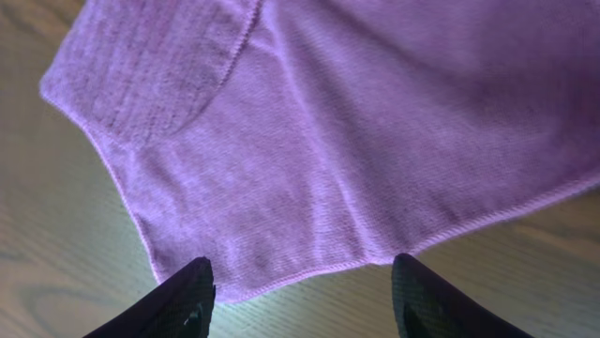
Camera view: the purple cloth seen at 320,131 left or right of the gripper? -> The answer is right.
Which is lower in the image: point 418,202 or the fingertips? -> In the image, the fingertips appear lower than point 418,202.
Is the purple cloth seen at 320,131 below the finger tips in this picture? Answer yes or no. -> No.
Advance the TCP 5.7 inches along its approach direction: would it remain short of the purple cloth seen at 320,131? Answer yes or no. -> no
